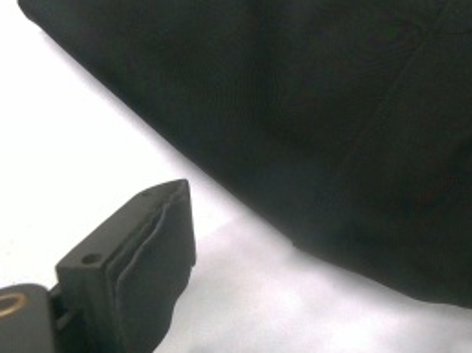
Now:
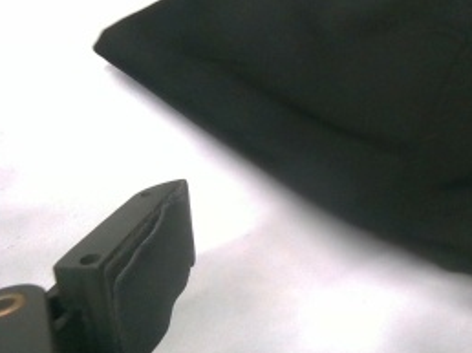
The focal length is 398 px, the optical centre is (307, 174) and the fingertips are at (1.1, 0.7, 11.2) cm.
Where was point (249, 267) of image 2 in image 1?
[220, 266]
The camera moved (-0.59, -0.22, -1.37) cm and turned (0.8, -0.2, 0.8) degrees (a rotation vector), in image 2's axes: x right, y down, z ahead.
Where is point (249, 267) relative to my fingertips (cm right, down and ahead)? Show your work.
Match in image 1: (220, 266)
Lens distortion: small
Without the rotation = (220, 266) rotated by (-0.8, 0.2, -0.8) degrees = (222, 273)
Shift in x = 222 - 249 = -27 px
Pixels from centre = 222 - 307 = -85 px
Depth = (focal length × move right - pixels from centre × move ahead) / shift = (398 × (-0.59) - (-85) × (-1.37)) / (-27) = (-234.82 - 116.45) / (-27) = -351.27 / (-27) = 13.0 cm
Right of the camera = (x - centre x) × depth / focal length = (249 - 307) × 13.0 / 398 = -1.9 cm
Down from the camera = (y - centre y) × depth / focal length = (267 - 174) × 13.0 / 398 = 3.0 cm
From the fingertips = (right, down, depth) - fingertips = (-1.9, 3.0, 13.0) - (1.1, 0.7, 11.2) = (-3.0, 2.3, 1.8) cm
Between the fingers? no
